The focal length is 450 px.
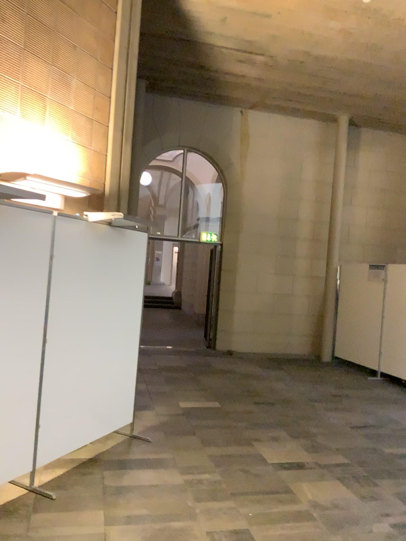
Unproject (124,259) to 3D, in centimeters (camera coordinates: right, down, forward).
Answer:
(-68, -4, 391)

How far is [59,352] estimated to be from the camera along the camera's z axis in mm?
3283

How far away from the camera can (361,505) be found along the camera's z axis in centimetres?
322

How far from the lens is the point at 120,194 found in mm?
4156

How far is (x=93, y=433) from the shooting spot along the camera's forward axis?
12.2 feet

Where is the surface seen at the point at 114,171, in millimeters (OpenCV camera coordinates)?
(-797, -847, 4059)

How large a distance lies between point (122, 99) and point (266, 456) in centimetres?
340

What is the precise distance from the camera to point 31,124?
3.22m

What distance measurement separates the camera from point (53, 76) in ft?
11.1

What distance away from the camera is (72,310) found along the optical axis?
133 inches

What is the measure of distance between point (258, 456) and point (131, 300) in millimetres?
1752

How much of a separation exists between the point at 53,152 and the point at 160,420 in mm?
2770

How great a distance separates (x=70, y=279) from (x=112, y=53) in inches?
82.3

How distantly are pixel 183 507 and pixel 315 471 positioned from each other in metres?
1.25

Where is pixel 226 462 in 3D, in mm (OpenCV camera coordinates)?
(199, 1643, 3713)

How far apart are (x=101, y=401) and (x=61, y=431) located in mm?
490

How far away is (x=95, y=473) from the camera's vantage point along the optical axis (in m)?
3.40

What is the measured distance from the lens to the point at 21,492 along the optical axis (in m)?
3.04
